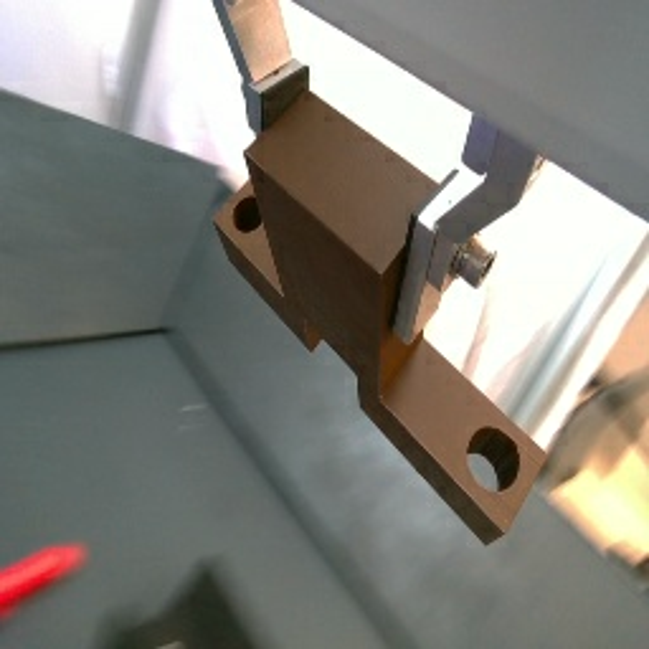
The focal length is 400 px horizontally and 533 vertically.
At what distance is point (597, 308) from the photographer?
0.46 metres

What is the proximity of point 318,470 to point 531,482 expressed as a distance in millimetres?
316

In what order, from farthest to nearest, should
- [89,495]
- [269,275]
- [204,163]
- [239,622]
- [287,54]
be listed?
[204,163] > [89,495] > [239,622] > [269,275] > [287,54]

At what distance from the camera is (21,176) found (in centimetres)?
42.5

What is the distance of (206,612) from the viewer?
30.2 centimetres

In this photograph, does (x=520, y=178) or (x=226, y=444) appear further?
(x=226, y=444)

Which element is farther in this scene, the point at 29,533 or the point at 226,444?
the point at 226,444

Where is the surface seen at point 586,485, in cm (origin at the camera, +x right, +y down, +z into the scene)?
(42.2, 18.5, 61.4)

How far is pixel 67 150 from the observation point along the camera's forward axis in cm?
46.7

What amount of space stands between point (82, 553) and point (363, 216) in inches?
12.18

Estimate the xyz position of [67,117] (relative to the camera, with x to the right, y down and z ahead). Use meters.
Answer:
(-0.299, -0.188, 0.470)

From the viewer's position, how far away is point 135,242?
0.53 m

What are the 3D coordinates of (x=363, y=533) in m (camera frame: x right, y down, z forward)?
(0.052, 0.171, 0.436)

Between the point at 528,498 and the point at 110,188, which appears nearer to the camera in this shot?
the point at 528,498

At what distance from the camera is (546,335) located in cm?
49.3

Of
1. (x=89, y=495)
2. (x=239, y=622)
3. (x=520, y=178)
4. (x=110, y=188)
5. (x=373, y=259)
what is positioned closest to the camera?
(x=520, y=178)

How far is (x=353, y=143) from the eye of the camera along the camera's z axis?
152mm

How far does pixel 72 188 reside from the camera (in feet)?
1.53

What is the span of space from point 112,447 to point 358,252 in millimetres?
353

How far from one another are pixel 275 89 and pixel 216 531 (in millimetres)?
328

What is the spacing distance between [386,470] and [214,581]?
0.736 feet

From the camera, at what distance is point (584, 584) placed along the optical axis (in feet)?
1.31

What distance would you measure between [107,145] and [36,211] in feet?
0.39
